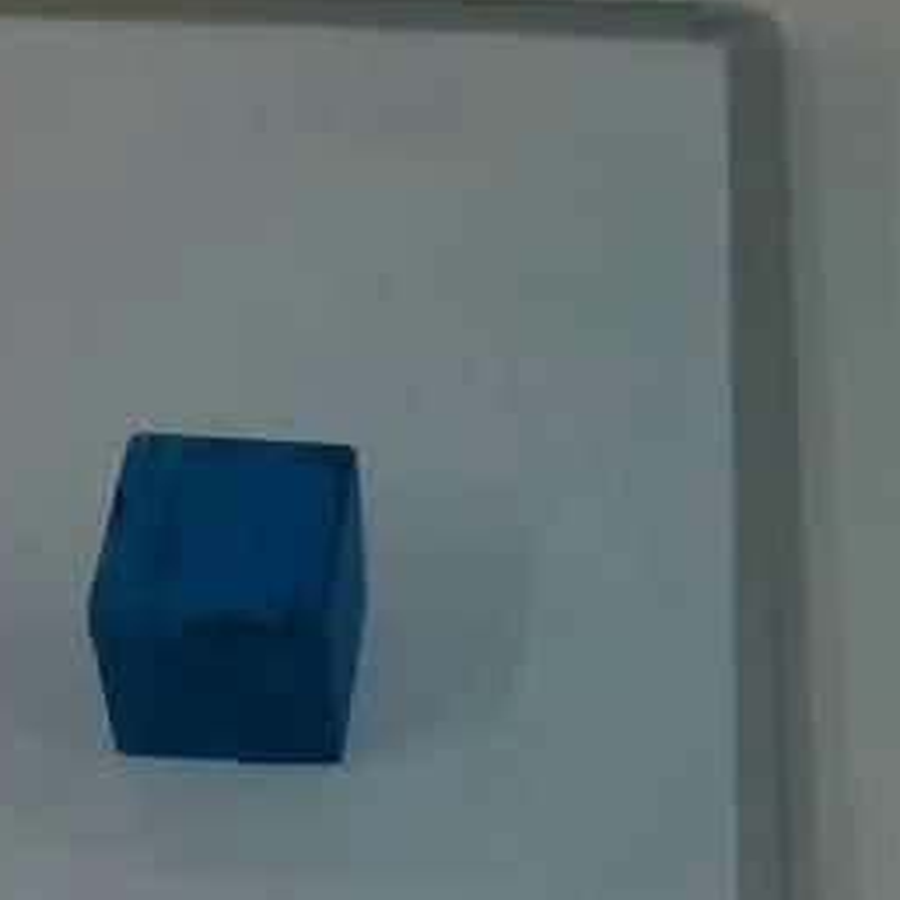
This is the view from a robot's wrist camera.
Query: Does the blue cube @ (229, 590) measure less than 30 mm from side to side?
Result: no
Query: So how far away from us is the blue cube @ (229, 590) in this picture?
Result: Around 42.7 cm.
